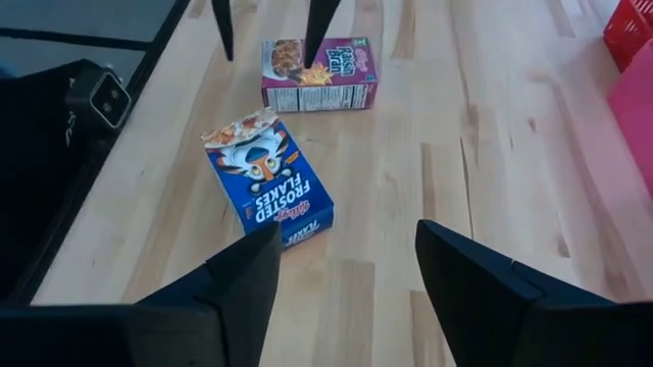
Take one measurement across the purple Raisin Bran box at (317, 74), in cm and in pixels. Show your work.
Actual size ≈ 11.7 cm
Endpoints: (263, 76), (376, 73)
Size in the image = √((376 − 263)² + (76 − 73)²) = 113 px
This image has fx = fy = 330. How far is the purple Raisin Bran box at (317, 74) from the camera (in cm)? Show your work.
Depth = focal length × actual size / size in the image = 330 × 11.7 / 113 = 34.2 cm
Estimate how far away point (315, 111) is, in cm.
37.1
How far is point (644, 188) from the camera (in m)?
0.334
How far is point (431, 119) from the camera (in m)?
0.371
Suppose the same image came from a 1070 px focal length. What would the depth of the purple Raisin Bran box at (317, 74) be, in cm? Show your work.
Depth = focal length × actual size / size in the image = 1070 × 11.7 / 113 = 110.8 cm
